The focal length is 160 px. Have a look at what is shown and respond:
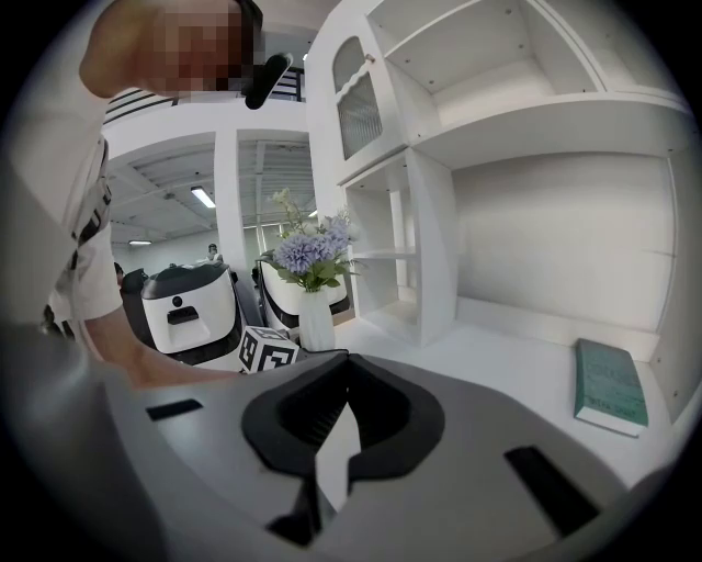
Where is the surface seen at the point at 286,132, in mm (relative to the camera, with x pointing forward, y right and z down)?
(1334, -676, -1514)

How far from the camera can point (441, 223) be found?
15.20 inches

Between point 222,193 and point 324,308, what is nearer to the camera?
point 324,308

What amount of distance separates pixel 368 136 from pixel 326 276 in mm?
400

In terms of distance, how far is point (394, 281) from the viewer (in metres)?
0.703

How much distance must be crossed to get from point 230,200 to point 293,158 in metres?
1.520

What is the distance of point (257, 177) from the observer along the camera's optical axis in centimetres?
229.0

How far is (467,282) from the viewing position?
19.58 inches

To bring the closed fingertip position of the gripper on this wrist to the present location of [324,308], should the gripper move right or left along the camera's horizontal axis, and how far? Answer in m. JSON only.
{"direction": "left", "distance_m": 0.044}

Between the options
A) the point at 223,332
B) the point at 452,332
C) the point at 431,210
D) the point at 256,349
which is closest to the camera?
the point at 256,349

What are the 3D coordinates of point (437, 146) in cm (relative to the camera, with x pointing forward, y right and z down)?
(29.0, 19.3, -29.4)

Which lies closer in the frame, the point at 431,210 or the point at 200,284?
the point at 431,210

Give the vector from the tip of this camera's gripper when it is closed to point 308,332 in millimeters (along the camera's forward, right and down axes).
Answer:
(193, -74, 52)

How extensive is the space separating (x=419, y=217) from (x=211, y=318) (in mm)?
989

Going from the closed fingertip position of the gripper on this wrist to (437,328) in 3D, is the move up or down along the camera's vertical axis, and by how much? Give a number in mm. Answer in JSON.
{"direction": "down", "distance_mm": 96}

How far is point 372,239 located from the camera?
60.6 cm

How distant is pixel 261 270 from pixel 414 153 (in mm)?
1051

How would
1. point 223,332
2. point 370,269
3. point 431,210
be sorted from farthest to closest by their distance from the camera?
point 223,332, point 370,269, point 431,210

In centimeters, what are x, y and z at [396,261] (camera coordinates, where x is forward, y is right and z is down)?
(69.7, 19.5, -6.5)

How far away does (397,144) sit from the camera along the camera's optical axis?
30.5 cm

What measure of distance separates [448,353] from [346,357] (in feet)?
1.294

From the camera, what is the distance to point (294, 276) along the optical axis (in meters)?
0.265

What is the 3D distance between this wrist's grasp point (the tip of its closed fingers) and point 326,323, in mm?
206

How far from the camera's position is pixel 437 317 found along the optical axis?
0.422 meters

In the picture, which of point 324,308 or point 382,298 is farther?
point 382,298

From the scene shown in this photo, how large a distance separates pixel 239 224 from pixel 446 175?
1.562 metres

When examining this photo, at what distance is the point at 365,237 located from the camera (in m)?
0.587
